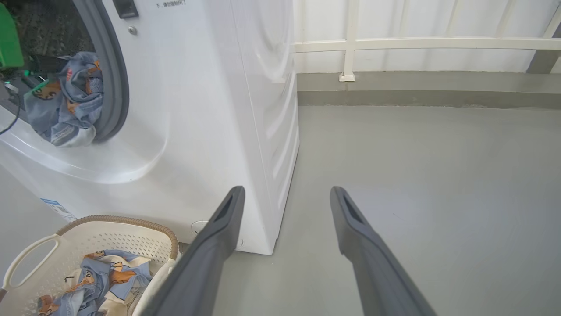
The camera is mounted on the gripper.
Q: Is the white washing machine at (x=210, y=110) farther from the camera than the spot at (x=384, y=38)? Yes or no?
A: no
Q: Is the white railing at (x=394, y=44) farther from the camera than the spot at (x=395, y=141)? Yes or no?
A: yes
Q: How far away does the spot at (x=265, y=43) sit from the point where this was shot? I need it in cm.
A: Approximately 31.4 centimeters.
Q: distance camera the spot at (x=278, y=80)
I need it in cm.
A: Depth: 40.6 centimeters.
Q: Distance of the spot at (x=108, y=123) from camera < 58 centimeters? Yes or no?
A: yes
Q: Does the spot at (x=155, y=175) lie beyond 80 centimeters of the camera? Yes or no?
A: no
